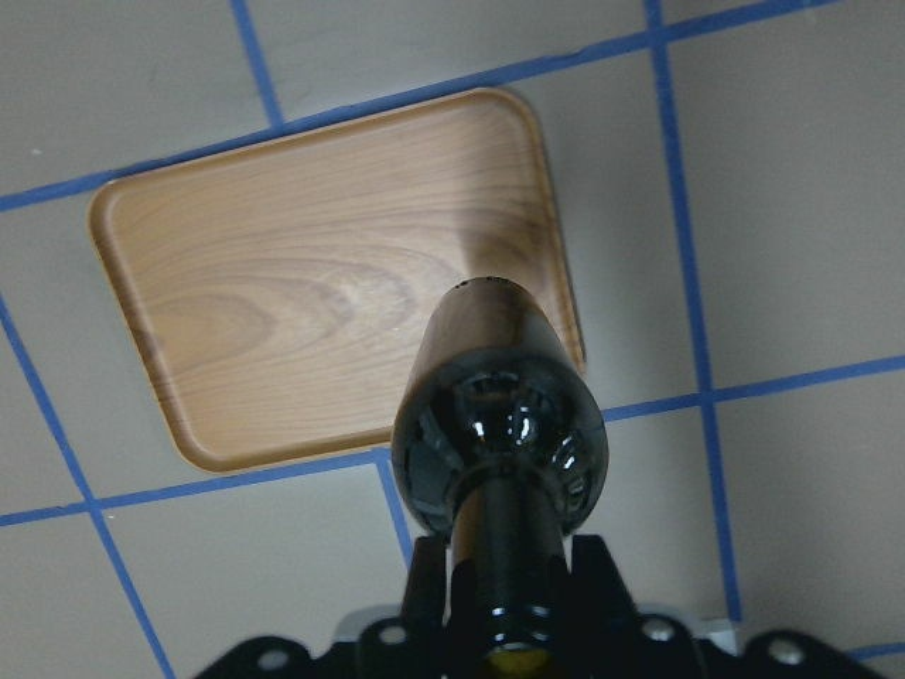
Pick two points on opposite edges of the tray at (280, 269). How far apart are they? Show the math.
Actual size ≈ 30.9 cm
Edge pixels: (134, 340), (557, 234)
Apparent size = √((557 − 134)² + (340 − 234)²) = 436 px
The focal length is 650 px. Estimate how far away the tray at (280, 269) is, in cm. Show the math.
Distance from the camera = focal length × actual size ÷ apparent size = 650 × 30.9 ÷ 436 = 46.1 cm
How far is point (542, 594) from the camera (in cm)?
13.2
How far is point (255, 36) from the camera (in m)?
0.405
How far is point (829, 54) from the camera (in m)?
0.387
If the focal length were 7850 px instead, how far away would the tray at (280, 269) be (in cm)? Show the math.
Distance from the camera = focal length × actual size ÷ apparent size = 7850 × 30.9 ÷ 436 = 556.3 cm
